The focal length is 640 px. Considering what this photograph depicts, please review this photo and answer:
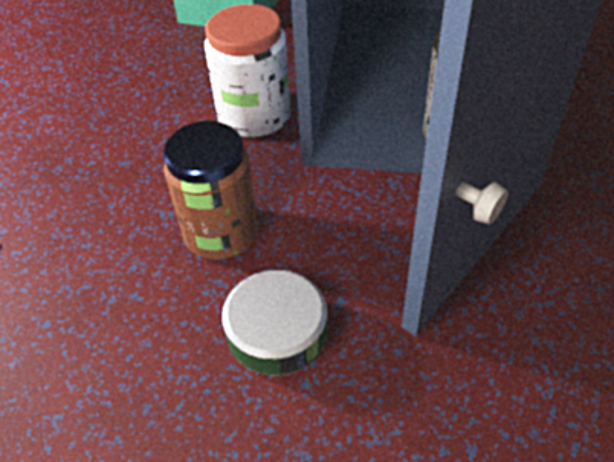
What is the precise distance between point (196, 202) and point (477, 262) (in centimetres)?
25.7

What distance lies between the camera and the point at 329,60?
0.742m

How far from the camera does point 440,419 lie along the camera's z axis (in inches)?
19.19

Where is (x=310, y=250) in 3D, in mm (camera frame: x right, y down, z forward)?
(3, 18, 600)

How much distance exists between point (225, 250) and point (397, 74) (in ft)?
1.048

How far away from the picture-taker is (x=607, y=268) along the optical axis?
573 mm

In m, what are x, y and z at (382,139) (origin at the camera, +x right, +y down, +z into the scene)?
(0.079, -0.096, 0.678)

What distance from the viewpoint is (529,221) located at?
0.612m

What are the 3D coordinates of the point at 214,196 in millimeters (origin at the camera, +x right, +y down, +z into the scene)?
(-77, -29, 528)

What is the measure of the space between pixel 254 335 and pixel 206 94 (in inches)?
14.56

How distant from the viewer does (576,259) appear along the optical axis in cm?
58.1

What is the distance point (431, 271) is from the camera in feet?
1.560

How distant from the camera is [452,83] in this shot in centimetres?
34.4

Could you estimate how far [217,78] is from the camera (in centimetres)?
65.6

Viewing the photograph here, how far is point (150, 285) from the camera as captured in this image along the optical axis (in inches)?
22.82
